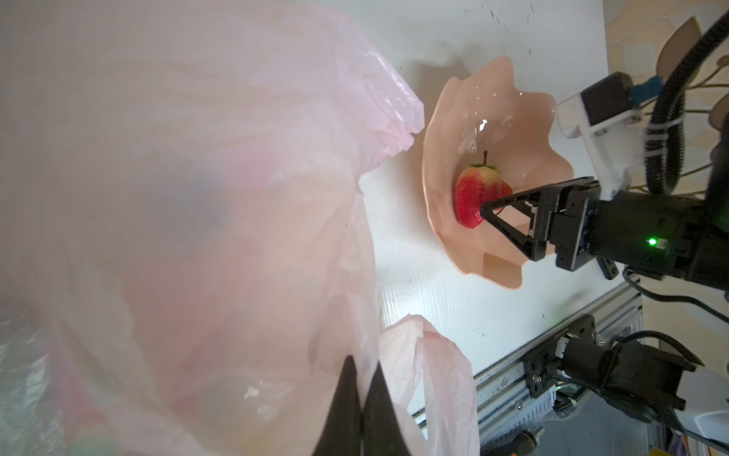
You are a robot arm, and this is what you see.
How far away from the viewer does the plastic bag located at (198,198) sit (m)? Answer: Approx. 0.231 meters.
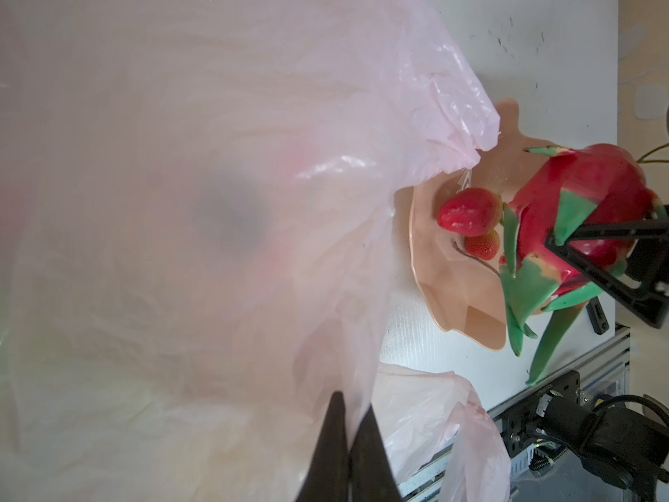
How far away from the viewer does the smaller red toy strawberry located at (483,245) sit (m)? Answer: Approx. 0.313 meters.
